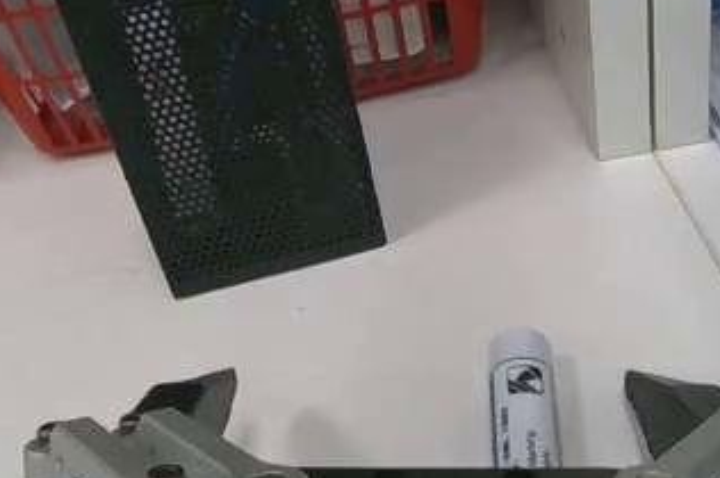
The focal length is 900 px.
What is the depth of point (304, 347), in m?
0.260
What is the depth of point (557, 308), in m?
0.254
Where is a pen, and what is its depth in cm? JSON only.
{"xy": [525, 401], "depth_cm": 20.6}
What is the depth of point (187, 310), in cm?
28.4
